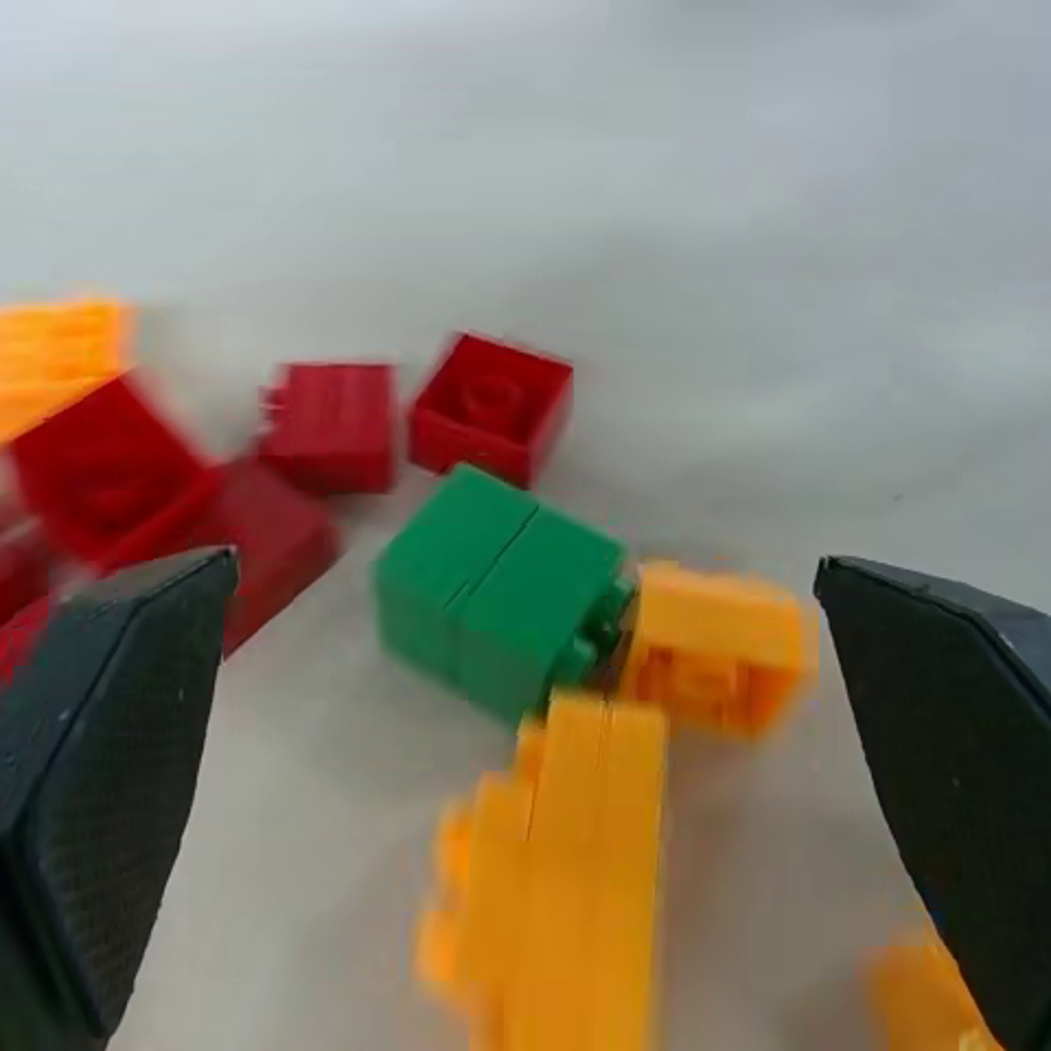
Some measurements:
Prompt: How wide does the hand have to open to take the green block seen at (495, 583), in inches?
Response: Maybe 1.0in.

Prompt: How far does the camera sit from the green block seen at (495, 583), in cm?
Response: Depth: 15.8cm.

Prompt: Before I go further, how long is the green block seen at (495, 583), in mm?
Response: Probably 42mm.

